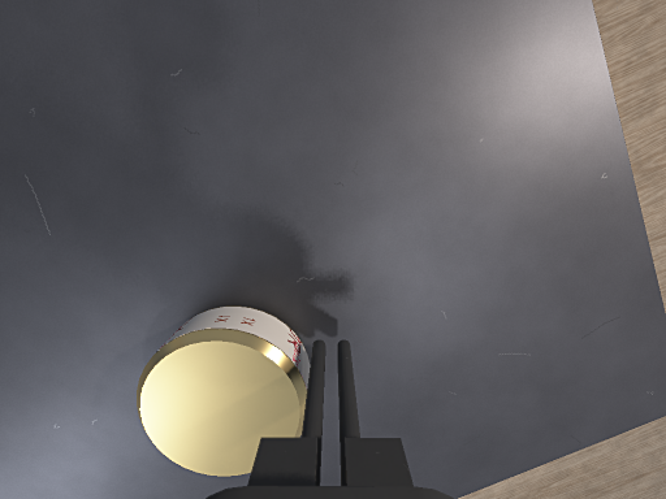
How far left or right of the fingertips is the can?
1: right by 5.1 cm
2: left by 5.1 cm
2
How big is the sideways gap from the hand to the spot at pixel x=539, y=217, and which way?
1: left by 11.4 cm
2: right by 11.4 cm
2
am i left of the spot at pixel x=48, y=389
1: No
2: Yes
1
